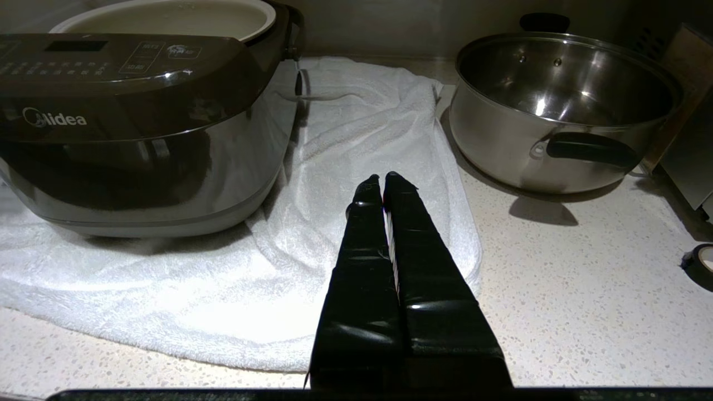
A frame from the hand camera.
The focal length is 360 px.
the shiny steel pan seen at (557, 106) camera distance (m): 0.528
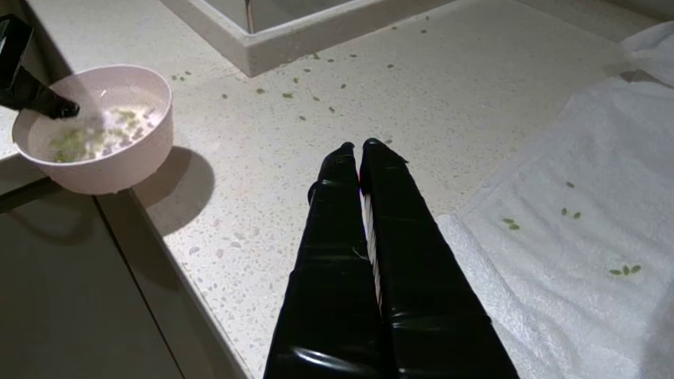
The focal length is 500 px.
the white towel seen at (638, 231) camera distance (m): 0.399
